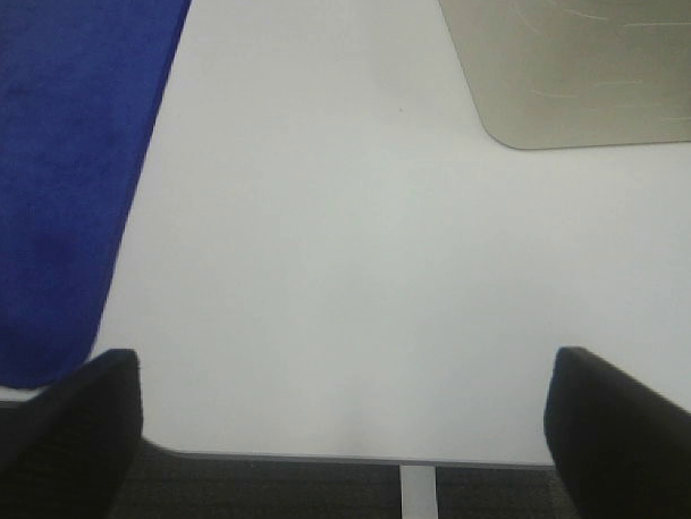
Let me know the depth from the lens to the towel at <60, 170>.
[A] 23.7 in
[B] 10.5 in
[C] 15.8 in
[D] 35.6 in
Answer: C
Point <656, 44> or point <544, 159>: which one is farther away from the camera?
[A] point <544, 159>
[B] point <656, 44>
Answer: A
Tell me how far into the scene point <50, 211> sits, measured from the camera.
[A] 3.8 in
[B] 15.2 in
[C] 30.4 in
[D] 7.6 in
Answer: B
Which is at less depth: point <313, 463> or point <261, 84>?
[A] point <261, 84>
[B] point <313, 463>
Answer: B
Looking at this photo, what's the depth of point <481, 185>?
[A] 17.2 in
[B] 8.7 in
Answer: A
